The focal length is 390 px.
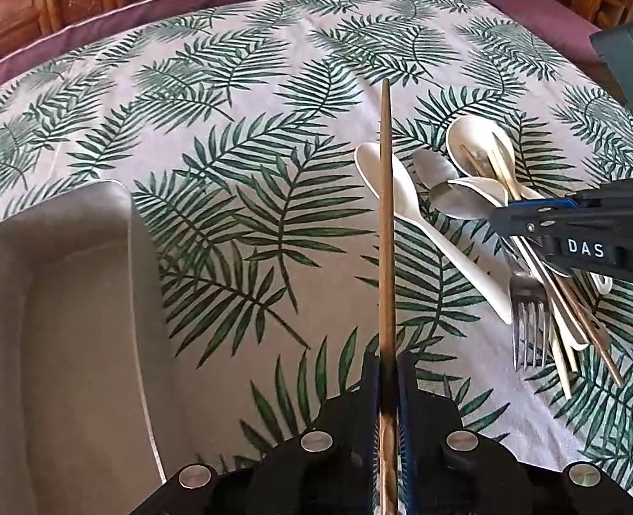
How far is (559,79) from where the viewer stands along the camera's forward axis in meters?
0.396

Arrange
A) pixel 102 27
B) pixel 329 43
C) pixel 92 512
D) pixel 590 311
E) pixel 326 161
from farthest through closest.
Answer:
pixel 102 27
pixel 329 43
pixel 326 161
pixel 590 311
pixel 92 512

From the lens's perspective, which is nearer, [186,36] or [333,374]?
[333,374]

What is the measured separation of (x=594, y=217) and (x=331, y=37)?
14.91 inches

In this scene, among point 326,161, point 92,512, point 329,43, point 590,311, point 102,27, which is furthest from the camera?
point 102,27

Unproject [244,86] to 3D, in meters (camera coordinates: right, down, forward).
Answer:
(-0.074, -0.164, 0.352)

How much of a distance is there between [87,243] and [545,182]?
0.350m

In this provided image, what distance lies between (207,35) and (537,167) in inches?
16.25

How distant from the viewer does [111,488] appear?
0.523ft

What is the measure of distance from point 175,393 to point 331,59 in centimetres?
35.1

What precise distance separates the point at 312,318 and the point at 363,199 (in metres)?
0.095

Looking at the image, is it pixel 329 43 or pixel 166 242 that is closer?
pixel 166 242

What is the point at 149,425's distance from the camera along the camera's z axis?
13.0 centimetres

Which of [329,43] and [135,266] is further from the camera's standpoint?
[329,43]

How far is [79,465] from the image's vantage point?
0.165 m

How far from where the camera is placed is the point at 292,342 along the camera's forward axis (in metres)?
0.209

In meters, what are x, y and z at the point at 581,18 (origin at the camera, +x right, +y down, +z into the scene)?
(0.805, -0.791, 0.876)

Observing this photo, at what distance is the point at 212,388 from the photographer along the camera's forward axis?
0.637ft

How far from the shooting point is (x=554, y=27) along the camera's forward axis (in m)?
0.747

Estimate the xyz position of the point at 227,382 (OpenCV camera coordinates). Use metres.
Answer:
(-0.048, 0.064, 0.196)

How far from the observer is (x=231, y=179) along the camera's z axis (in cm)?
27.5

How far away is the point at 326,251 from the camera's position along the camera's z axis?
0.795ft

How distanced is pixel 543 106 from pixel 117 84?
47.1cm
